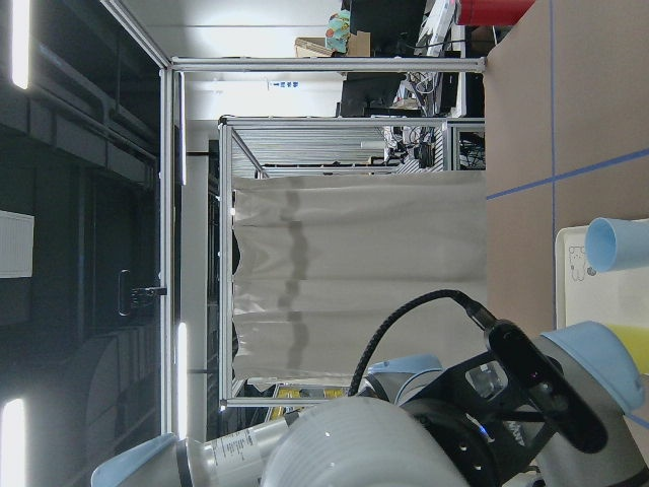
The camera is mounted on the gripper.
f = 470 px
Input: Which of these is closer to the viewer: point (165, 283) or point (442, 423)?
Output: point (442, 423)
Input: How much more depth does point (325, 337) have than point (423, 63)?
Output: approximately 2.0 feet
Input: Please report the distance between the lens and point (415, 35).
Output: approximately 7.0 feet
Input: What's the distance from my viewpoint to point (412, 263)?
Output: approximately 6.4 feet
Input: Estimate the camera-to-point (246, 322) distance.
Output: approximately 6.4 feet
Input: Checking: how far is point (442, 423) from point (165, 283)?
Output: approximately 3.7 feet
